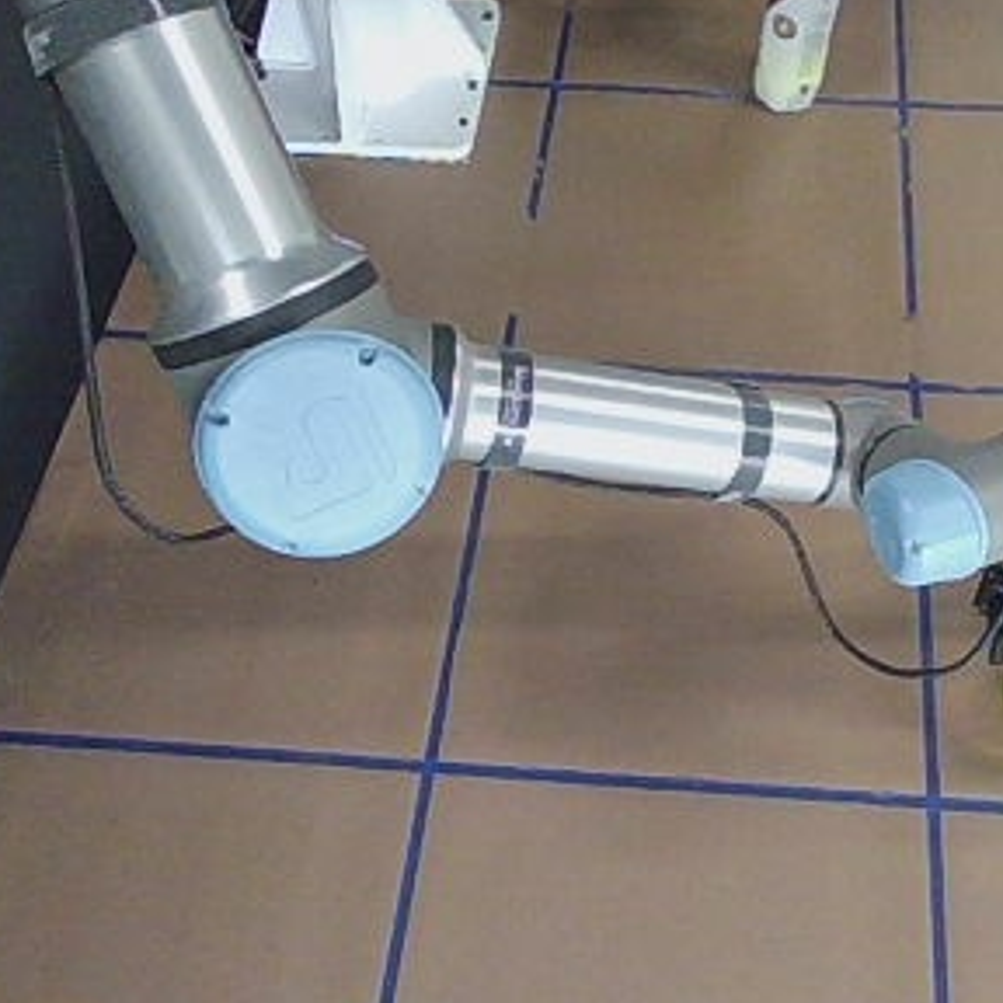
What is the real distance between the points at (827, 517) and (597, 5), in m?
0.76
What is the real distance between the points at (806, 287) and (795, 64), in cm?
26.4
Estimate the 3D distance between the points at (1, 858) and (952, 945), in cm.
72.2
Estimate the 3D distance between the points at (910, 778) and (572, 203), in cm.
68.9
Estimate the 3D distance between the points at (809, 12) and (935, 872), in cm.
83.9
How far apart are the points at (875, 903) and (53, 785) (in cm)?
64.7
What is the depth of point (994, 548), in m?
0.78
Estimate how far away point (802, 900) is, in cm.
96.6
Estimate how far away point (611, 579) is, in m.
1.12
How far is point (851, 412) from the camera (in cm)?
89.0
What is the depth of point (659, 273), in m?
1.32
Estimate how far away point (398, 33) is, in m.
1.37
